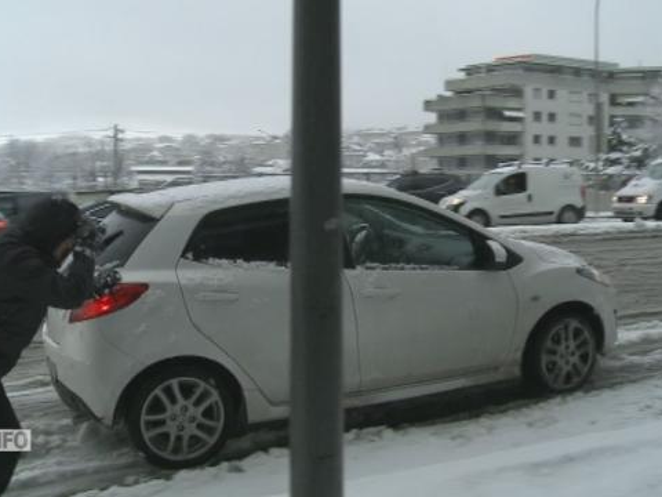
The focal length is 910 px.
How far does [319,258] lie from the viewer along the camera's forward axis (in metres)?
3.09

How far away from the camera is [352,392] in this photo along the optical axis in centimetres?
569

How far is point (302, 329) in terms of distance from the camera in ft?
10.3

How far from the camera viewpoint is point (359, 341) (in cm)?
562

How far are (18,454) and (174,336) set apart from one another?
1.26m

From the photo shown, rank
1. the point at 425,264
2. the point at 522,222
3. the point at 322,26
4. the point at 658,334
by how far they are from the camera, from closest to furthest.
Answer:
the point at 322,26 < the point at 425,264 < the point at 658,334 < the point at 522,222

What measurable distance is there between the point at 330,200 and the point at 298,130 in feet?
0.86

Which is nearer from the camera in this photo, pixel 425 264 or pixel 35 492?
pixel 35 492

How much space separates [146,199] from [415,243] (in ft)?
5.78

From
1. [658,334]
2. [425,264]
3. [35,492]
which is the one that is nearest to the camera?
[35,492]

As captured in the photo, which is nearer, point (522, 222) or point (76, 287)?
point (76, 287)

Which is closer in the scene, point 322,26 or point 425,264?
point 322,26

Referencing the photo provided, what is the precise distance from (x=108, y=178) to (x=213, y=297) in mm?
58472

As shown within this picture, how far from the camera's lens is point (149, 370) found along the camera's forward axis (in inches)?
202

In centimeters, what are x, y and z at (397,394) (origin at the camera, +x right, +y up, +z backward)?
(43, -93, -585)

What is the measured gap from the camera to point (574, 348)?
6.55 metres

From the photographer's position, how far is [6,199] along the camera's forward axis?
24.7m

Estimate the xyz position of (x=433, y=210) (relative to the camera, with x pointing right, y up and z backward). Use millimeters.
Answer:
(689, 254, -6110)

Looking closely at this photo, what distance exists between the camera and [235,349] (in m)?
5.29

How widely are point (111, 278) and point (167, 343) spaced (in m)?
0.49

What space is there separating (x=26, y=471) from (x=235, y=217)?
1940 millimetres

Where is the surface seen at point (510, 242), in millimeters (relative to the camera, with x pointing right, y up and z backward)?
(1275, 44, -6464)

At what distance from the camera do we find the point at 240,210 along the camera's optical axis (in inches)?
219
